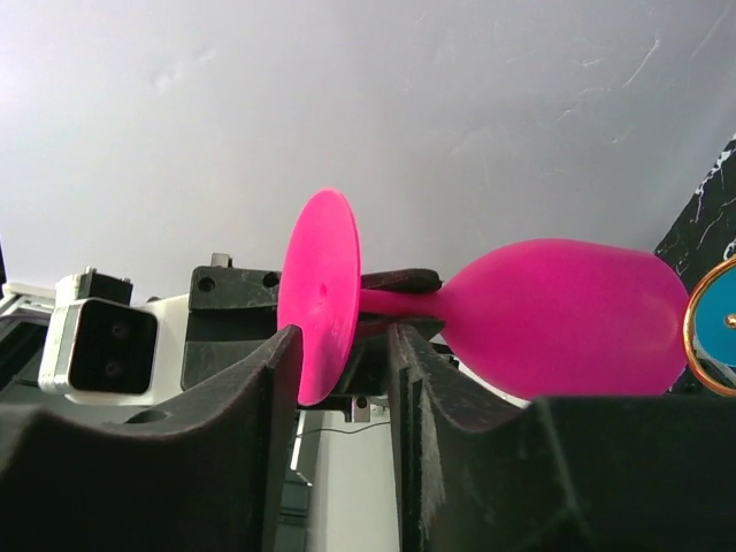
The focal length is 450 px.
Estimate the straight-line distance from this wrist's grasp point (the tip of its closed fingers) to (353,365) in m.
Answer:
0.063

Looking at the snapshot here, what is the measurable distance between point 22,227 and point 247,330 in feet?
2.098

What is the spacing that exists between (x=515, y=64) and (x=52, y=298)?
2.505 ft

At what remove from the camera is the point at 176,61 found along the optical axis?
1.798 ft

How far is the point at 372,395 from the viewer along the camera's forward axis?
0.224m

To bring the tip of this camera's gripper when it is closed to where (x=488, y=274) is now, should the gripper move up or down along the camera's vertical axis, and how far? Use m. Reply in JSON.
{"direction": "up", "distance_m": 0.019}

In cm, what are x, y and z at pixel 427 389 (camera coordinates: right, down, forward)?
(1.1, 2.1, 8.8)

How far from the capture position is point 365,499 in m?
1.867

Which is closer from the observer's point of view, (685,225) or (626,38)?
(626,38)

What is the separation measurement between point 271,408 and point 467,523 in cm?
5.6

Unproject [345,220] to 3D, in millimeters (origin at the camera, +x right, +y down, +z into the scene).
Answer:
(-7, -19, 141)

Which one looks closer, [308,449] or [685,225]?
[685,225]

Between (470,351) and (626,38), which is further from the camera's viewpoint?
(626,38)

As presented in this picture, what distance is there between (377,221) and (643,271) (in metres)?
0.490

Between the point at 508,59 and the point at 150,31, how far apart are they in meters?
0.432

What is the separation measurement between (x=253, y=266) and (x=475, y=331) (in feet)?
1.869

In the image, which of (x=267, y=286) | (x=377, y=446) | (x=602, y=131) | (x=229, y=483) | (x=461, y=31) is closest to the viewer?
(x=229, y=483)

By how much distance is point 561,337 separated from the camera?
0.578ft

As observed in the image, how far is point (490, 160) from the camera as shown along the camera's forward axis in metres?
0.620

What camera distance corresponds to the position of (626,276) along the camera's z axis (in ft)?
0.625

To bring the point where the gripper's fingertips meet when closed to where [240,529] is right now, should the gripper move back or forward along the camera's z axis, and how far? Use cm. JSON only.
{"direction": "back", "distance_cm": 7.1}

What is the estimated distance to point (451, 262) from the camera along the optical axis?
2.310 ft

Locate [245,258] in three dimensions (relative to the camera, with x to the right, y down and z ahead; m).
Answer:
(-0.189, -0.034, 0.694)

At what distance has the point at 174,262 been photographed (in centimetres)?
69.6

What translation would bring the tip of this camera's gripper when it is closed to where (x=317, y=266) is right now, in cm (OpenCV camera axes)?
(-1.0, -2.2, 1.3)

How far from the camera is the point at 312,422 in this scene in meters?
0.936

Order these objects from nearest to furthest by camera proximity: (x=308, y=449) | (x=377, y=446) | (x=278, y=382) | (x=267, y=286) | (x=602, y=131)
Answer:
1. (x=278, y=382)
2. (x=267, y=286)
3. (x=602, y=131)
4. (x=308, y=449)
5. (x=377, y=446)
